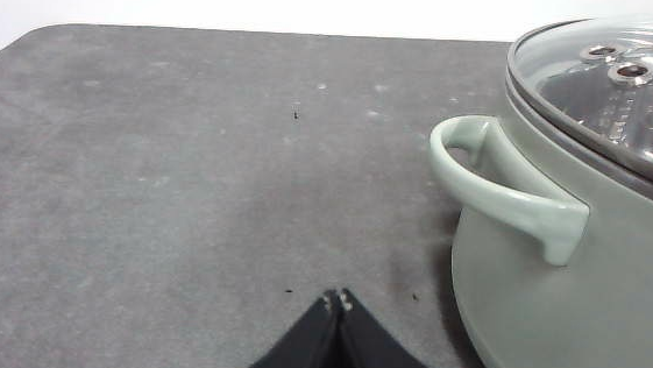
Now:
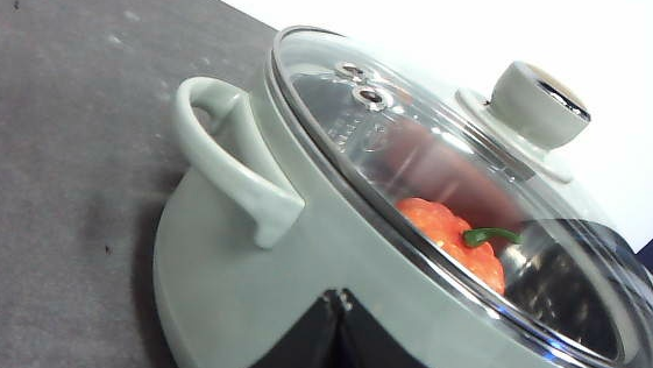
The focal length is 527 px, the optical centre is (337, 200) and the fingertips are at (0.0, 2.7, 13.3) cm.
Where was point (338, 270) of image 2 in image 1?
out of view
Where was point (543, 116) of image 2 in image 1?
out of view
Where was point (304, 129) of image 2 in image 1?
[564, 133]
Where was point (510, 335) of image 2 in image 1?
out of view
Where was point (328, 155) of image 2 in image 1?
[600, 150]
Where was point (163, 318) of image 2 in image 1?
[481, 353]
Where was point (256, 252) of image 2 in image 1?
[553, 270]
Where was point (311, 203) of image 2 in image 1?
[597, 207]
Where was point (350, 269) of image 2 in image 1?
out of view
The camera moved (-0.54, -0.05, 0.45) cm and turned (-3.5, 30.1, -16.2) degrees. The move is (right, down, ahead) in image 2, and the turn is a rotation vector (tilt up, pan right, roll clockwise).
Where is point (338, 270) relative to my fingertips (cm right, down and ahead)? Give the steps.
Same point in image 1: out of view, so can't triangulate
Depth by eye ≈ 18.0 cm
Right of the camera = (x − centre x) × depth ÷ focal length = (338 − 337) × 18.0 ÷ 527 = 0.0 cm
Down from the camera = (y − centre y) × depth ÷ focal length = (270 − 200) × 18.0 ÷ 527 = 2.4 cm
Offset = (right, down, depth) − fingertips = (0.0, 2.4, 18.0) − (0.0, 2.7, 13.3) = (0.0, -0.3, 4.7) cm
Between the fingers? no
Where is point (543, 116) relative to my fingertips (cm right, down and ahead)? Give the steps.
Same point in image 1: out of view, so can't triangulate
Depth by eye ≈ 23.5 cm
Right of the camera = (x − centre x) × depth ÷ focal length = (543 − 337) × 23.5 ÷ 527 = 9.2 cm
Down from the camera = (y − centre y) × depth ÷ focal length = (116 − 200) × 23.5 ÷ 527 = -3.7 cm
Offset = (right, down, depth) − fingertips = (9.2, -3.7, 23.5) − (0.0, 2.7, 13.3) = (9.2, -6.4, 10.2) cm
Between the fingers? no
